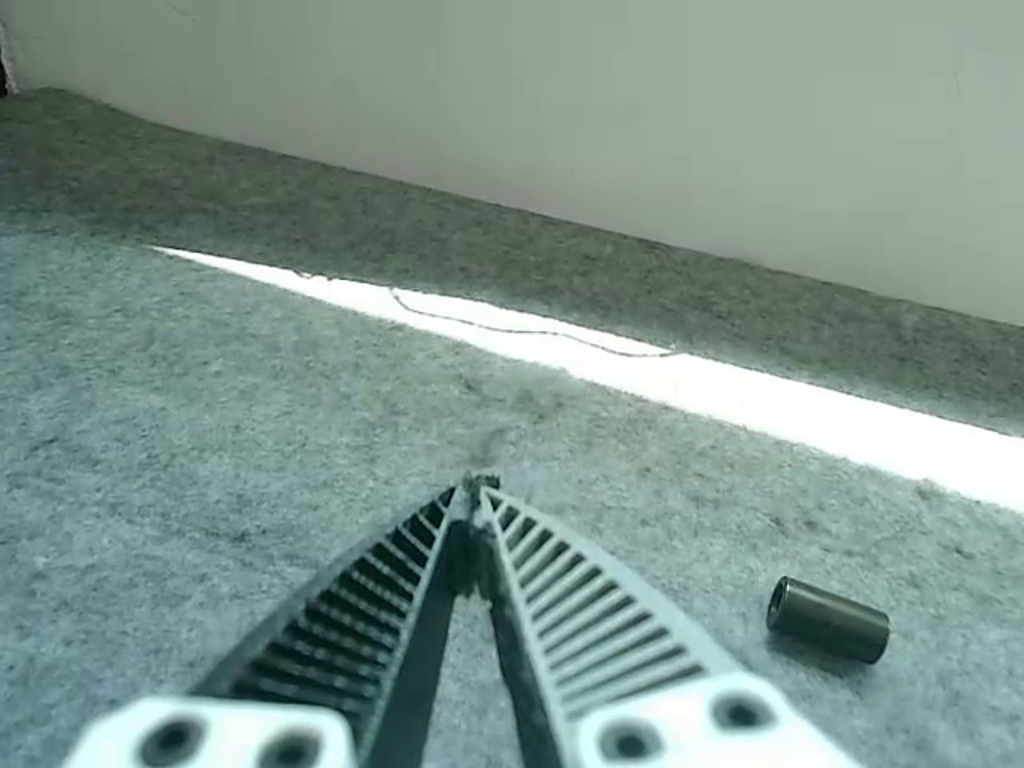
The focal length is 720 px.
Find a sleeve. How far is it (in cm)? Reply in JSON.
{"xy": [828, 618], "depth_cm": 23.8}
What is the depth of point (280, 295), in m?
0.366
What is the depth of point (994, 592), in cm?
27.3
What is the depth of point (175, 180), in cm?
44.6
